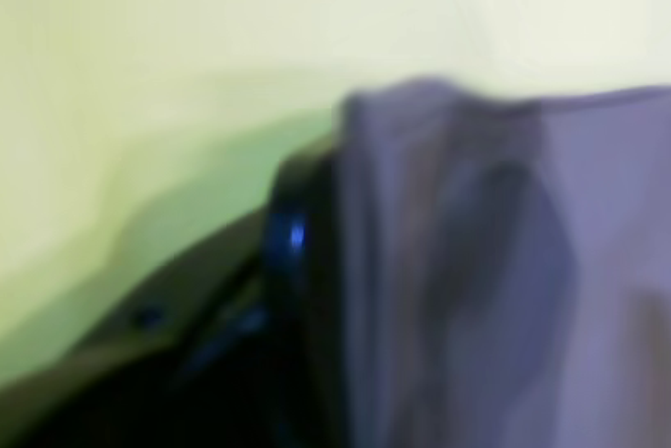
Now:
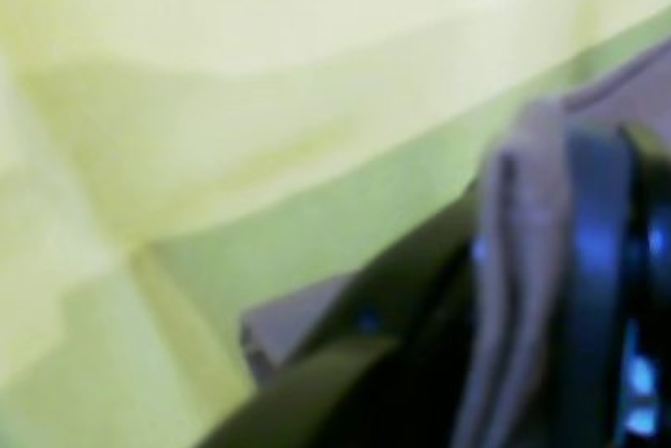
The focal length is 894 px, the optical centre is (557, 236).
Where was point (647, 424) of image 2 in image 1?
on the gripper
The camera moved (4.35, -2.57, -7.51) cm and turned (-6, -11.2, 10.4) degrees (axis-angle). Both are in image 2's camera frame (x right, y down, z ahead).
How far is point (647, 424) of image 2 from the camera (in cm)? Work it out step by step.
In image 1: it moves with the camera, so can't triangulate
Depth by eye ≈ 10.1 cm
